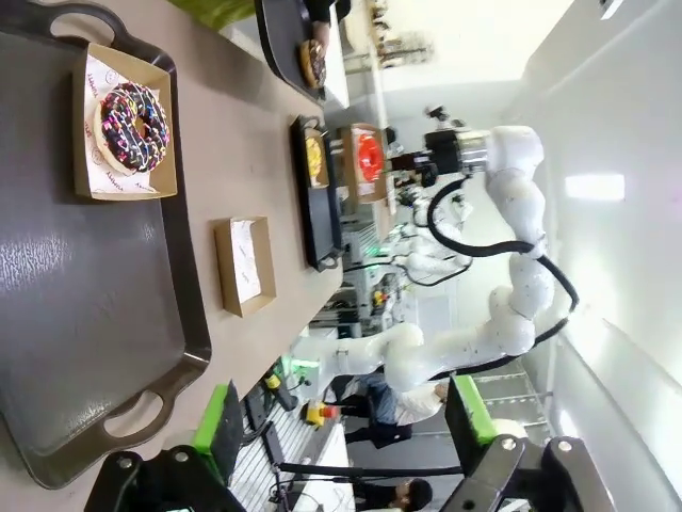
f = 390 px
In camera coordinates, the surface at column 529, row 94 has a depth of 3.8m.
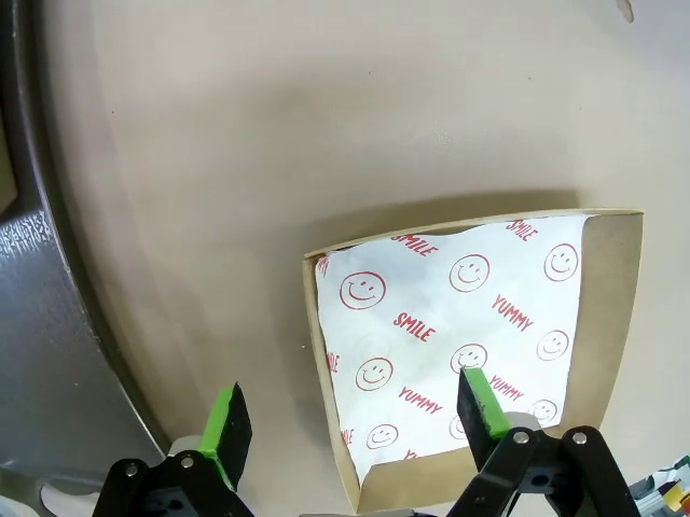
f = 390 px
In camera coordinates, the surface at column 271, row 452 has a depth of 0.2m.
